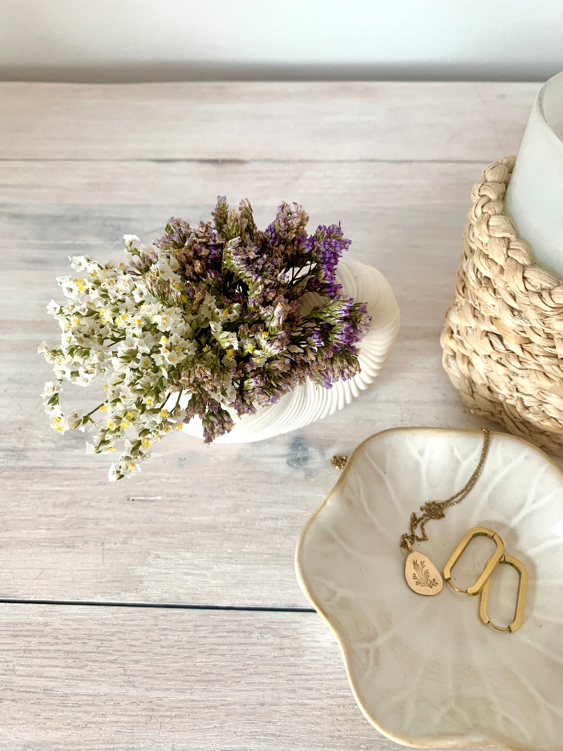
1. How wide is the oval pendant located at 422,575, so I know how far to open the claw? Use centimeters.
Roughly 1.3 cm.
2. I'd like the distance from the camera to the oval pendant located at 422,575. Use centimeters.
Roughly 29.0 cm.
3. Roughly how far is the gold chain necklace located at 433,510 from the white ceramic vase located at 342,391 in the actual scene? Use centimeters.
Roughly 6.1 cm.
4. Camera-to-gold chain necklace range? Use centimeters.
Roughly 30.2 cm.
